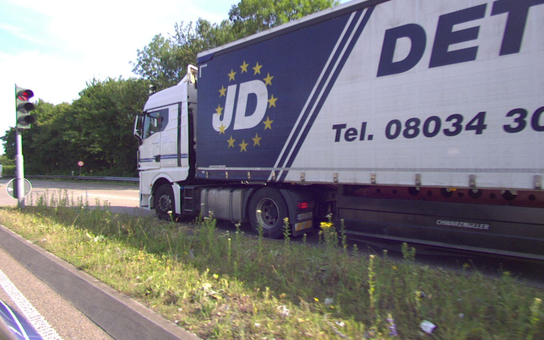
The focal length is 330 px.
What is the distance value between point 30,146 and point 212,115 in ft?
221

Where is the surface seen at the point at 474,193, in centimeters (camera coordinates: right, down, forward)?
(357, 39, 577)

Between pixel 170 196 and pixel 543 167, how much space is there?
751 cm

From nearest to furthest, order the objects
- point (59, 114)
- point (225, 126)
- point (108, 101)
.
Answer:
point (225, 126)
point (108, 101)
point (59, 114)

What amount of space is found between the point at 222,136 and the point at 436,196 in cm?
443

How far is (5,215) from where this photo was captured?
349 inches

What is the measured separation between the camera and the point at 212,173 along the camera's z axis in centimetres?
738

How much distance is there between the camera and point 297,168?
231 inches

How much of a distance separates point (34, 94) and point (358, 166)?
9672mm

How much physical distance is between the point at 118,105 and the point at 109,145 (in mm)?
5153

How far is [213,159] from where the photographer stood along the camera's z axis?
7.33 meters

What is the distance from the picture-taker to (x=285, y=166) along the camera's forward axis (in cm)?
605

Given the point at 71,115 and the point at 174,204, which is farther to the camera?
the point at 71,115

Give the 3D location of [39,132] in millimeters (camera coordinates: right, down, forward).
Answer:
(-41804, -6570, 60538)

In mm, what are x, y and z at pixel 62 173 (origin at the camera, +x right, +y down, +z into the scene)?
(-35374, 497, 56825)

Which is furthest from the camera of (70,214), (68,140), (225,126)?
(68,140)

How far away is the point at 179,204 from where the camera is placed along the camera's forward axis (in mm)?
8241

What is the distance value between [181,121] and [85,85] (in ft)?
119

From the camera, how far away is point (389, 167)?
4810mm

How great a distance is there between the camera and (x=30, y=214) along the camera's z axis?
9003mm

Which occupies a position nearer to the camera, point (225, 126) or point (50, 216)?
point (225, 126)

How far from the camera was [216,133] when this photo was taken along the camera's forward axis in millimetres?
7348

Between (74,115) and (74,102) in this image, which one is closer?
(74,115)
